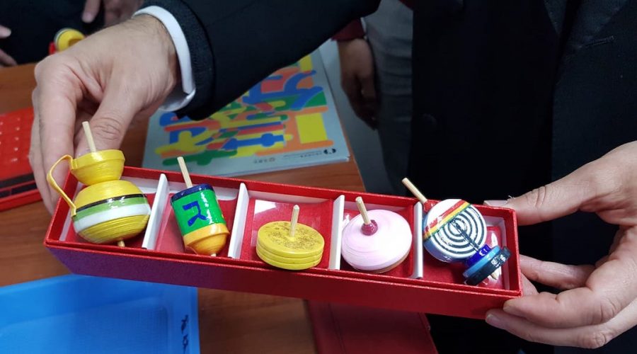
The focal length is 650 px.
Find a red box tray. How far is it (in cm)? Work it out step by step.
Pixel: (260, 277)
Edges: (51, 224), (518, 273)
Span in pixels = √((518 − 51)² + (273 − 224)²) = 470 px
True span ≈ 26.4 cm
Depth = focal length × true span ÷ span in pixels = 650 × 26.4 ÷ 470 = 36.5 cm
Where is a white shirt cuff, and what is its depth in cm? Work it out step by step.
Pixel: (182, 57)
Edges: (163, 8), (186, 105)
Span in pixels = √((186 − 163)² + (105 − 8)²) = 100 px
True span ≈ 6.9 cm
Depth = focal length × true span ÷ span in pixels = 650 × 6.9 ÷ 100 = 44.9 cm
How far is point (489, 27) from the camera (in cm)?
45.4
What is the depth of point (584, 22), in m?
0.390
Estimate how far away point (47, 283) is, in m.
0.434
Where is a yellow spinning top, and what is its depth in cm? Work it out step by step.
Pixel: (103, 197)
Edges: (82, 123), (124, 245)
Span in pixels = √((124 − 82)² + (245 − 123)²) = 129 px
True span ≈ 6.9 cm
Depth = focal length × true span ÷ span in pixels = 650 × 6.9 ÷ 129 = 34.8 cm
